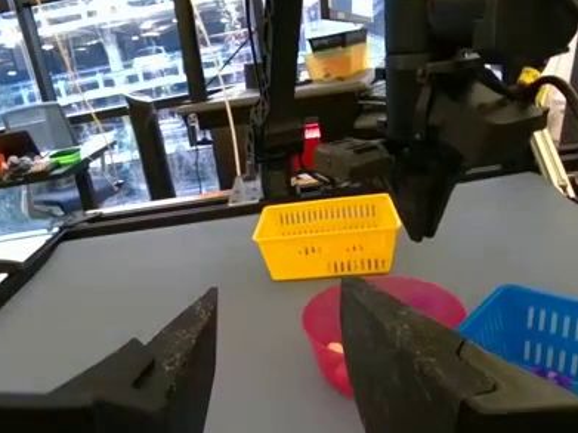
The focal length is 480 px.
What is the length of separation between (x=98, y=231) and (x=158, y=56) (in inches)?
114.56

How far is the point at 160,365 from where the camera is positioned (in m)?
0.064

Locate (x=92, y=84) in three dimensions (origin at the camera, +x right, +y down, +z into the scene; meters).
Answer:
(-1.440, -0.965, 3.348)

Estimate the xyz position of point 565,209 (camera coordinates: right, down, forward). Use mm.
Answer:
(344, -9, 648)

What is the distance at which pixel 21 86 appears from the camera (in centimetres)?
326.8

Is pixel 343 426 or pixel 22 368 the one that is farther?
pixel 22 368

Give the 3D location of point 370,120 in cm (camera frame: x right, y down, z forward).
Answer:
(17.9, -21.8, 112.2)

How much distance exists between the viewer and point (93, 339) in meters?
0.472

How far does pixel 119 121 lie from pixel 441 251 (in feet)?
10.818

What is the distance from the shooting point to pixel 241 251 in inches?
25.27

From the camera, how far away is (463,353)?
0.072 meters

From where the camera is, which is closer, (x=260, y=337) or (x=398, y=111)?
(x=398, y=111)

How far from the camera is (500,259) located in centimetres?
54.1

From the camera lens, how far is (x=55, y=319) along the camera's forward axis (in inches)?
20.38

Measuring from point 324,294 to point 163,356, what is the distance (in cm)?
35.9

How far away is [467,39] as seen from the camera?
0.314 meters

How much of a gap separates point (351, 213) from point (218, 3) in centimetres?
302.8

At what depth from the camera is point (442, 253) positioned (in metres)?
0.569

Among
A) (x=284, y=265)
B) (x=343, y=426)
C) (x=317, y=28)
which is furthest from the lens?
(x=317, y=28)

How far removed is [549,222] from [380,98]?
1.955ft

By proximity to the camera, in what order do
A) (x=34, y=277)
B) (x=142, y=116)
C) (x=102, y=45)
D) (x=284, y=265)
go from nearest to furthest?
(x=284, y=265) → (x=34, y=277) → (x=142, y=116) → (x=102, y=45)

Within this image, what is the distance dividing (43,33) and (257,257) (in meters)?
3.396

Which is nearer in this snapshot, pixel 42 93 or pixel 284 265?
pixel 284 265
